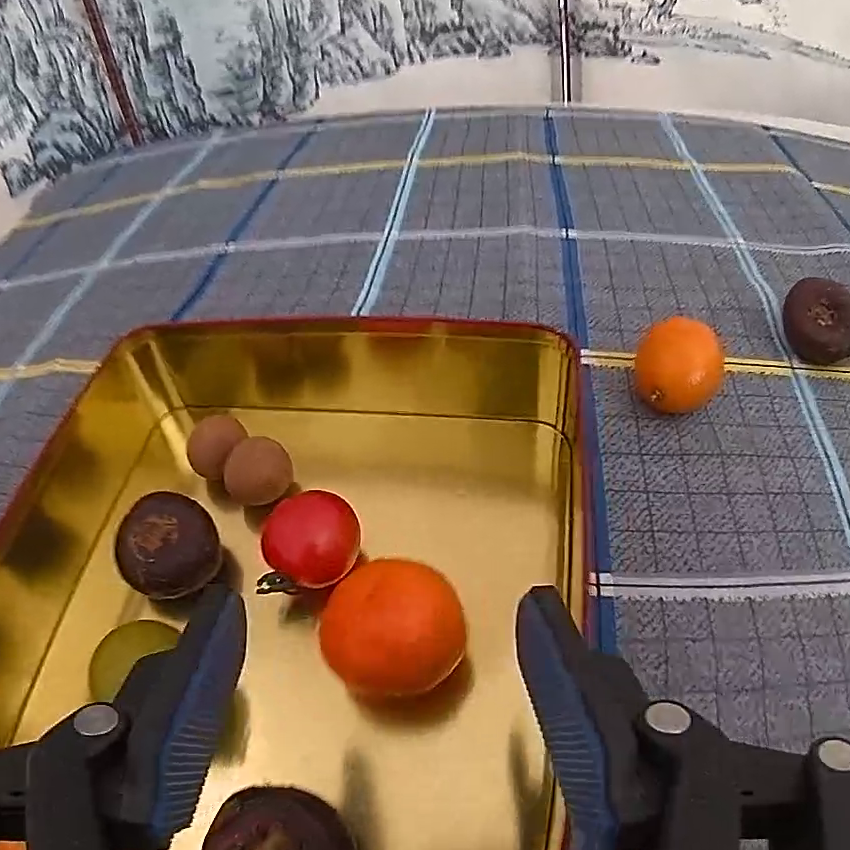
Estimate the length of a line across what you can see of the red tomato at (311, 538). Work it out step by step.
True span ≈ 3.0 cm
Edge pixels: (286, 577), (340, 497)
Apparent span = √((340 − 286)² + (577 − 497)²) = 97 px
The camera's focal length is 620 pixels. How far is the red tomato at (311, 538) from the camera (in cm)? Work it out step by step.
Distance = focal length × true span ÷ apparent span = 620 × 3.0 ÷ 97 = 19.2 cm
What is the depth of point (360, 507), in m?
0.218
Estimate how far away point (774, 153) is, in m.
0.382
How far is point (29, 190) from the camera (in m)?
0.641
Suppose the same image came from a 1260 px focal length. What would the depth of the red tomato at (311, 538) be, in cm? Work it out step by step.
Distance = focal length × true span ÷ apparent span = 1260 × 3.0 ÷ 97 = 39.0 cm
